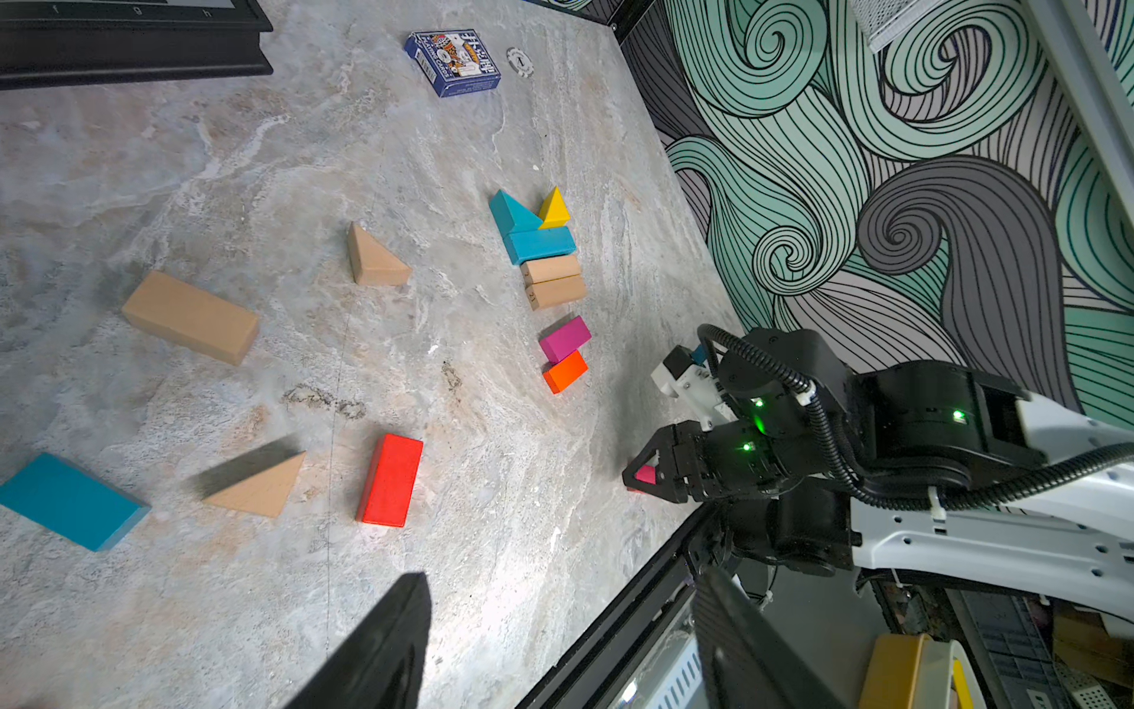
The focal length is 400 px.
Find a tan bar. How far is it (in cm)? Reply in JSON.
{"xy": [167, 308], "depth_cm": 24.1}
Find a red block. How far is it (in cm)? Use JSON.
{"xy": [384, 508], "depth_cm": 27.9}
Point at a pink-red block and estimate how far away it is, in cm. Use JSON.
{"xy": [569, 338], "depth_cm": 43.4}
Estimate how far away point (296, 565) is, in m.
0.266
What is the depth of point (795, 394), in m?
0.264
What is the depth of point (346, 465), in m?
0.298
